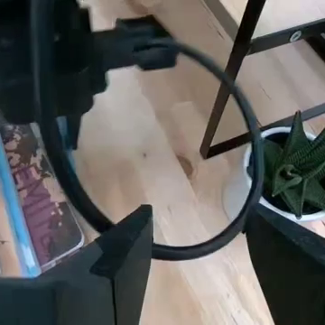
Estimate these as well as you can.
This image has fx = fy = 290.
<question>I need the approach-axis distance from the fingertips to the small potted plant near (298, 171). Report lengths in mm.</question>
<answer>Roughly 91 mm ahead of the tips.</answer>
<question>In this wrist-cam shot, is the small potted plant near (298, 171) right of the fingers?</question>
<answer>Yes</answer>
